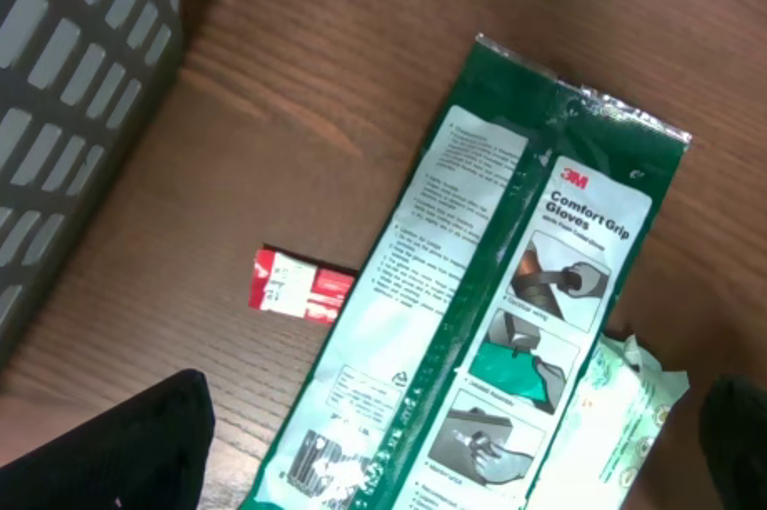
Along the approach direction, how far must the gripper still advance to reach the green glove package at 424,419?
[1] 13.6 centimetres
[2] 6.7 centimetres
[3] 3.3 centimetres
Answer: 1
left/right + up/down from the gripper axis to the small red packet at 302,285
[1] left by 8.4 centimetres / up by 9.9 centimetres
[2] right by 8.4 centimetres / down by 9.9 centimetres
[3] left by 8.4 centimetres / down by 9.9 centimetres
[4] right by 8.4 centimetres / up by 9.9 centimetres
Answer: 3
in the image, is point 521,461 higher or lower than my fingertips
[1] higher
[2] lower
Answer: 2
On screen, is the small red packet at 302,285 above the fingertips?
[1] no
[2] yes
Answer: 2
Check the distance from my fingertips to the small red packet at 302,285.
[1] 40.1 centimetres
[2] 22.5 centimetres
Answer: 2
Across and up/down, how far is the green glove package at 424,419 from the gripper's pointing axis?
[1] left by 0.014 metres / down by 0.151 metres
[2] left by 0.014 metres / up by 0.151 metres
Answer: 1
